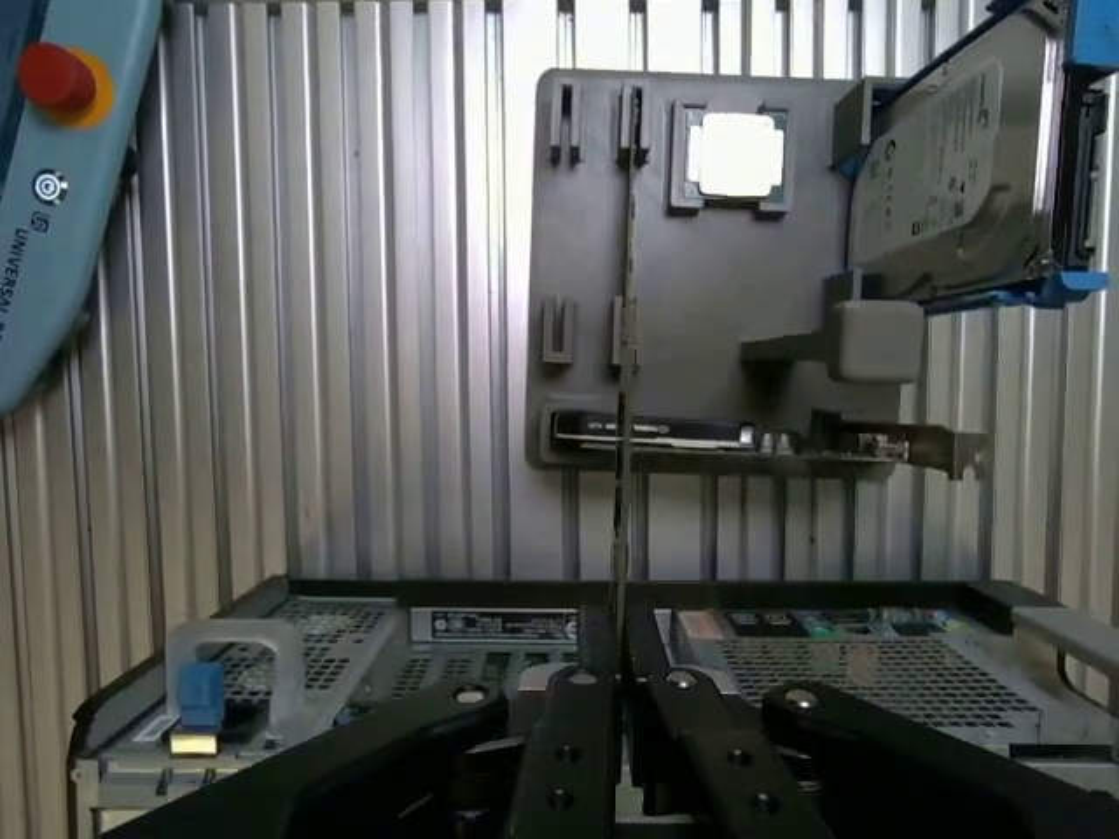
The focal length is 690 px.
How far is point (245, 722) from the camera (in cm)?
24.4
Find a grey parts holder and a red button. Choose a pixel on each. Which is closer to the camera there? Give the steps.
Grey parts holder: at (736, 249), depth ≈ 37.2 cm
Red button: at (56, 79), depth ≈ 31.9 cm
Compare the depths: 31.9 < 37.2
Answer: red button
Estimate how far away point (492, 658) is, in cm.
36.2
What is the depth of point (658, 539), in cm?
39.2
